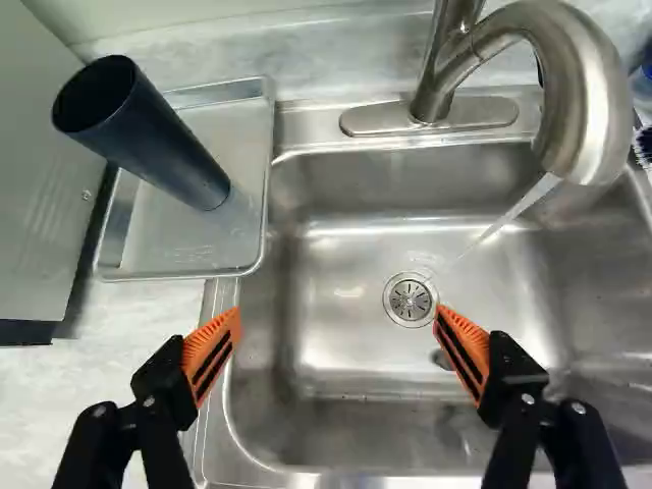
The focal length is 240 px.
Prompt: Determine whether the dark blue cup located at (x=153, y=139) is narrower than 6 inches. (Y/N)
Response: Y

Prompt: Which would the camera see as farther away: the metal tray located at (x=193, y=262) or the faucet located at (x=584, y=93)?
Response: The metal tray

Prompt: Is the dark blue cup located at (x=153, y=139) or is the steel sink located at (x=337, y=383) the farther one from the camera?
Response: The steel sink

